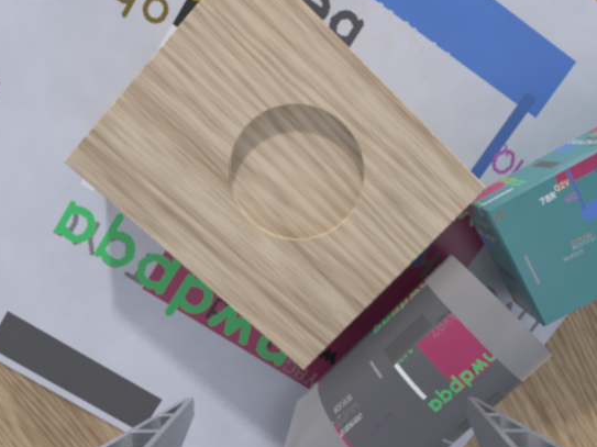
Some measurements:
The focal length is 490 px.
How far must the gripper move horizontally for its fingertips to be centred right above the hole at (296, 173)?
79 millimeters

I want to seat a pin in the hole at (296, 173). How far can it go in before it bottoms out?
5 millimeters

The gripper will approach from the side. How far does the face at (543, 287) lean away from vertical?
90°

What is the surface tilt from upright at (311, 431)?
37°

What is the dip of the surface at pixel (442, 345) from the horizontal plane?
31°

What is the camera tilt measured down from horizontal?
81°

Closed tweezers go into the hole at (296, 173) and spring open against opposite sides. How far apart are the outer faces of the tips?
50 millimeters

